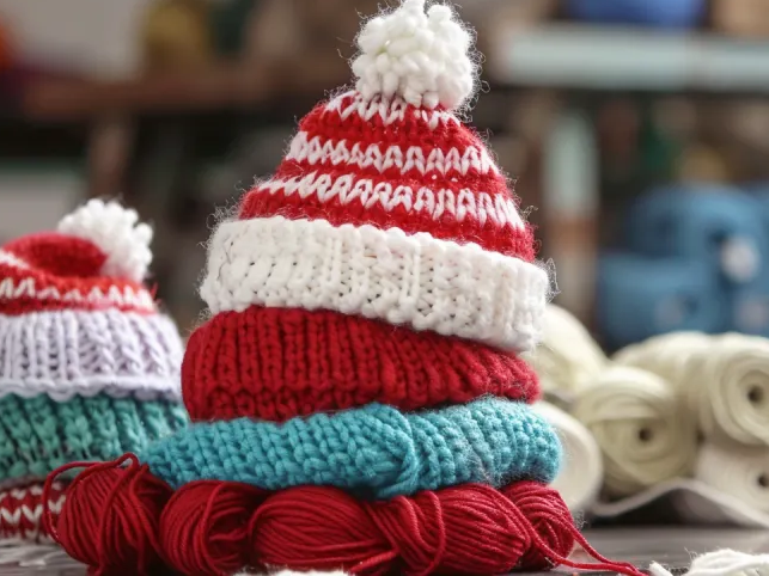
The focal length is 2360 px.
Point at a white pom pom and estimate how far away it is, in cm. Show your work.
Pixel: (415, 56)
Endpoints: (356, 44), (476, 68)
Size in pixels = sqrt((476 - 356)^2 + (68 - 44)^2) = 122 px
True size ≈ 6.6 cm
Distance = focal length * true size / size in pixels = 2360 * 6.6 / 122 = 127.7 cm
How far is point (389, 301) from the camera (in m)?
1.23
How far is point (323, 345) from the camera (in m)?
1.24
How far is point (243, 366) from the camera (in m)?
1.24
